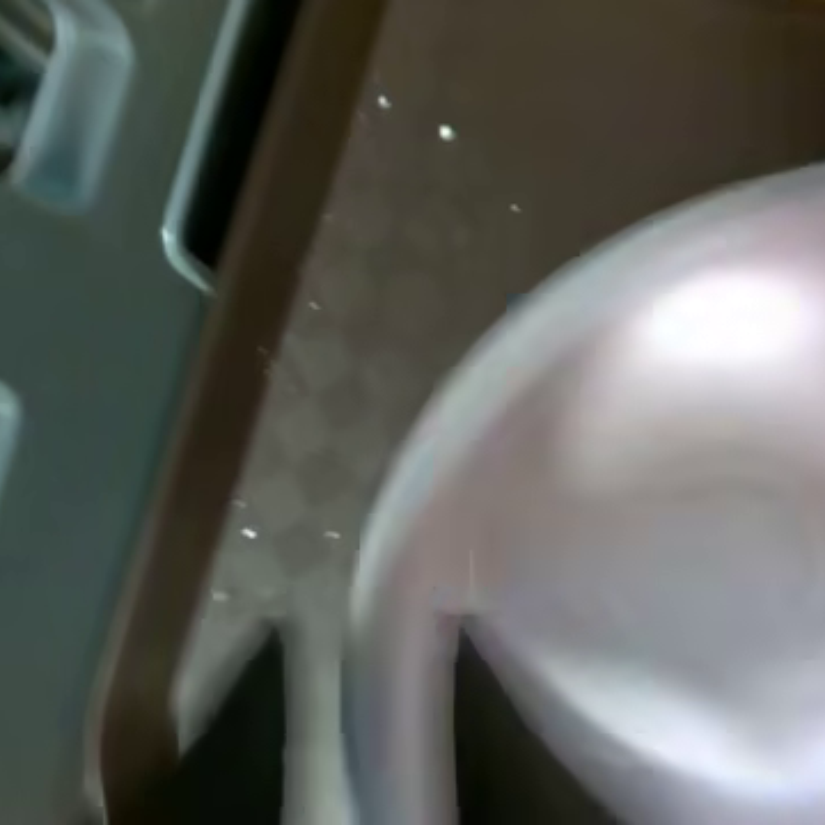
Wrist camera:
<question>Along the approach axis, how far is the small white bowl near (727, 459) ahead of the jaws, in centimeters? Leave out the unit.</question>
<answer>2.6</answer>
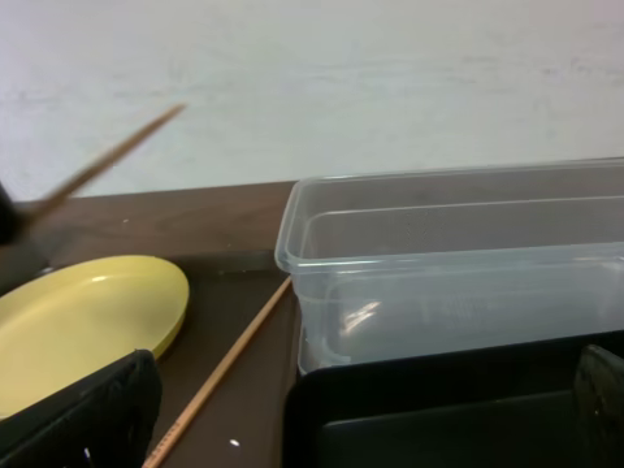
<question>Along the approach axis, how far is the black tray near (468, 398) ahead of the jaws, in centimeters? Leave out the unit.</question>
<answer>13.2</answer>
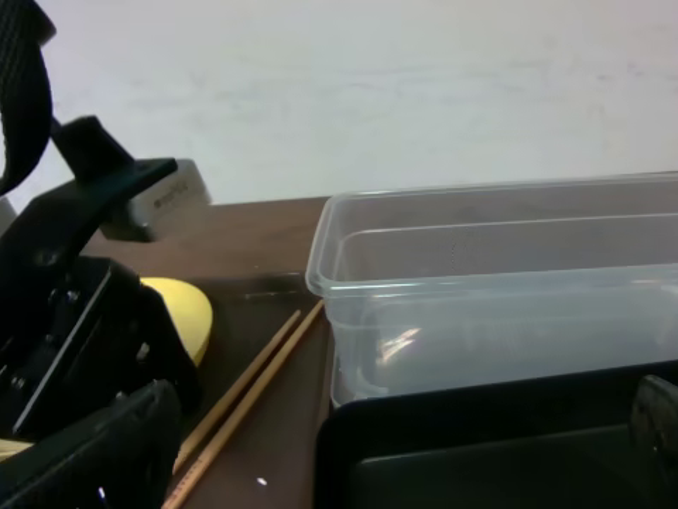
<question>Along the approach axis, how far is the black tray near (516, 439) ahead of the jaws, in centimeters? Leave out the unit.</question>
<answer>13.1</answer>
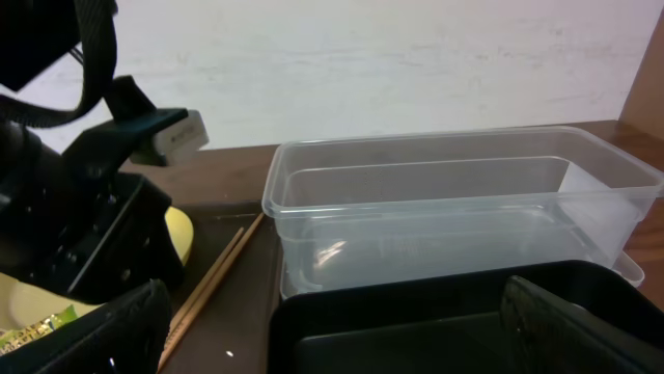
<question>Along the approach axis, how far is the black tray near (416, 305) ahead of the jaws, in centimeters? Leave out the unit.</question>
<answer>12.9</answer>
